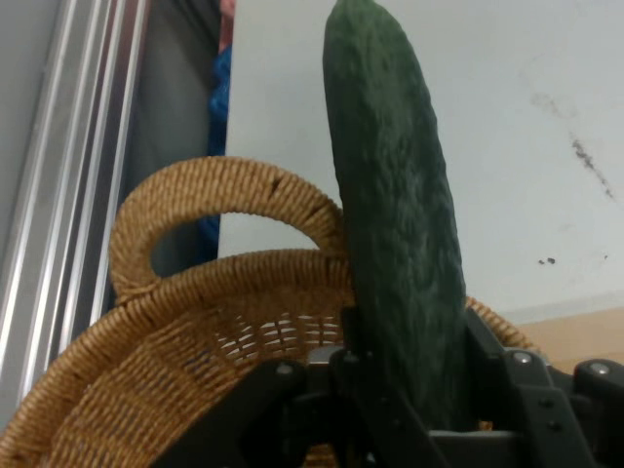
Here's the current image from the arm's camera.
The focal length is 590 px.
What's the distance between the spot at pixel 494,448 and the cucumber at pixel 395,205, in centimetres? 6 cm
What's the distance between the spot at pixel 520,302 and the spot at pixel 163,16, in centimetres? 52 cm
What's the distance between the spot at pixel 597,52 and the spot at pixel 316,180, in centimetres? 17 cm
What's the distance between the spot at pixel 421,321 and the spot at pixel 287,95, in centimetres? 27 cm
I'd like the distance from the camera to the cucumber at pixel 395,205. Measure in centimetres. 15 cm
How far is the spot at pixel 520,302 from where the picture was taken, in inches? 12 in
